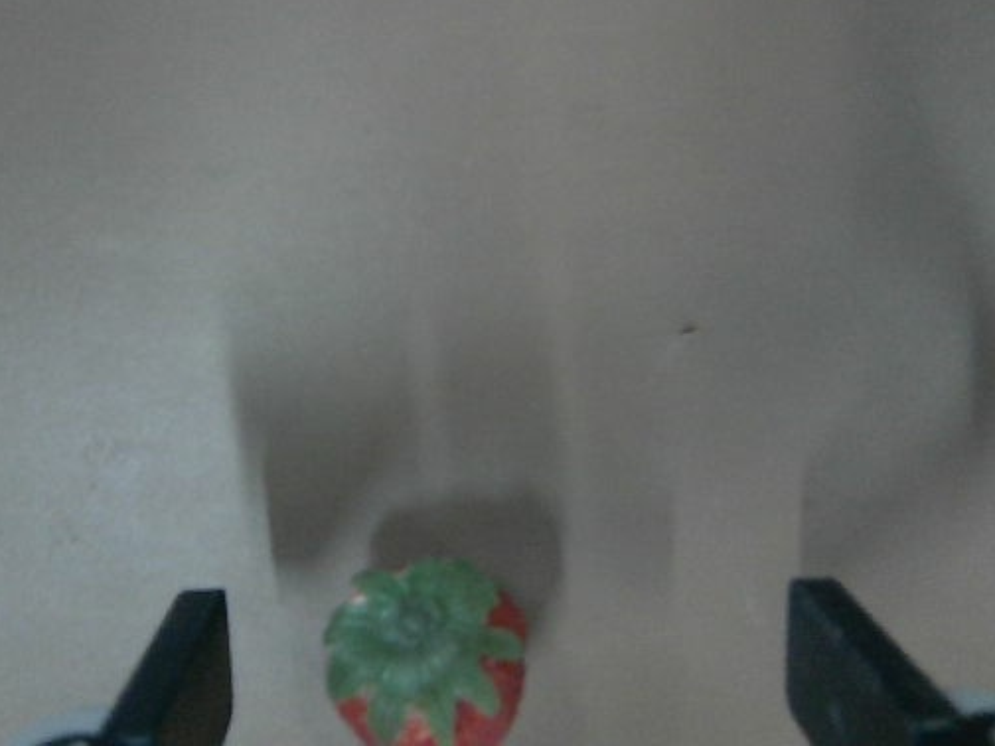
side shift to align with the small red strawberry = 0.013 m to the left
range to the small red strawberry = 0.142 m
